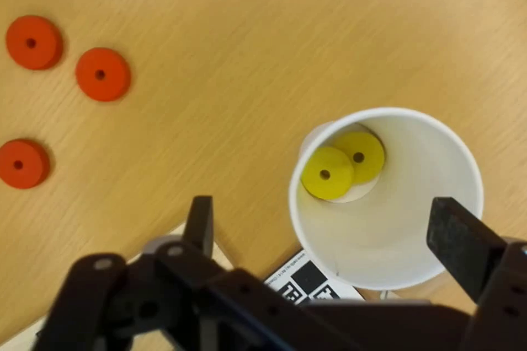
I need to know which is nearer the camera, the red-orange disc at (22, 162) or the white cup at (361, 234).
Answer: white cup
